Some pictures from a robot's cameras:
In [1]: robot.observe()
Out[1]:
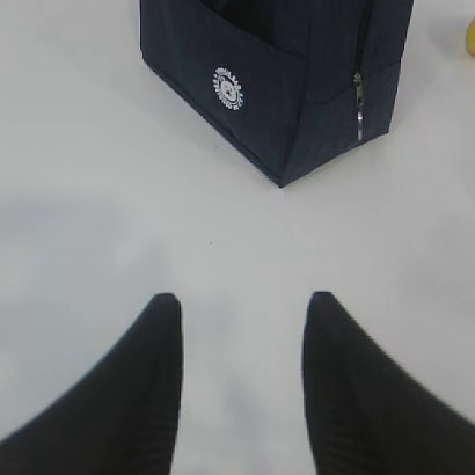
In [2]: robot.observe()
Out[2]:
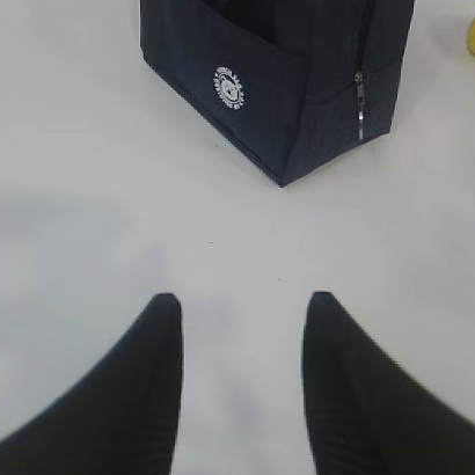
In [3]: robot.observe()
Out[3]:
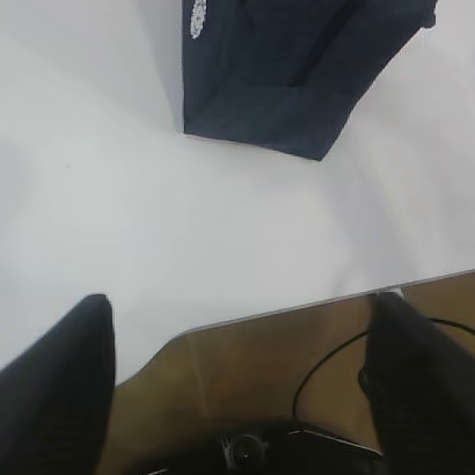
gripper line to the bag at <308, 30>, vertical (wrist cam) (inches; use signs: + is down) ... -1.4
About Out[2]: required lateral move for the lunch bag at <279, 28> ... right
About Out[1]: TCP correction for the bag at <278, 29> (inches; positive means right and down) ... (1.0, -1.4)
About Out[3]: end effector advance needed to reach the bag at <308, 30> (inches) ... 9.9
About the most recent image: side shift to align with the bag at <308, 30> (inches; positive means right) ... 1.6
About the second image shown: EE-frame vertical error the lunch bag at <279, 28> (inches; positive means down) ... -1.4
